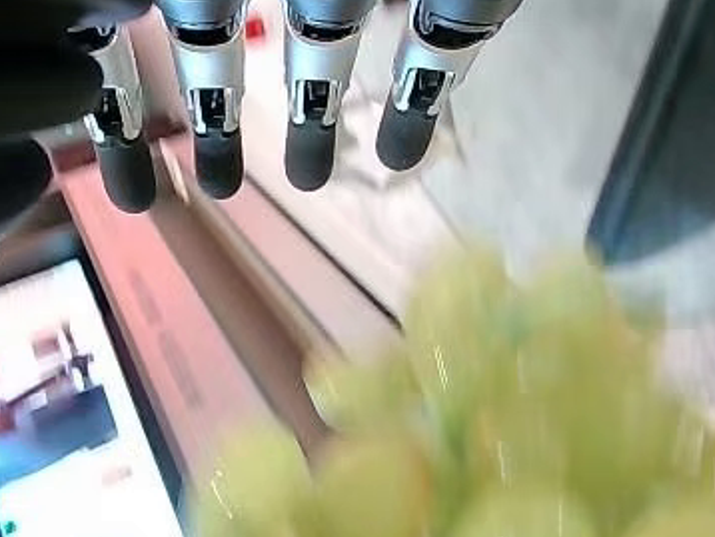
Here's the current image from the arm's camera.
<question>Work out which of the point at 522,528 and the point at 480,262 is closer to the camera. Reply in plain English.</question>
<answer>Comparing the point at 522,528 with the point at 480,262, the nearer to the camera is the point at 522,528.</answer>
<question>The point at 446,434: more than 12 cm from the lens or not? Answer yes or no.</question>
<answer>No</answer>
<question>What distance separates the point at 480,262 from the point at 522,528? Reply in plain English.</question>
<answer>The straight-line distance between the point at 480,262 and the point at 522,528 is 3.5 cm.</answer>
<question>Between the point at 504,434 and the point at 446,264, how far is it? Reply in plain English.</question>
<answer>Between the point at 446,264 and the point at 504,434, the distance is 2.6 cm.</answer>
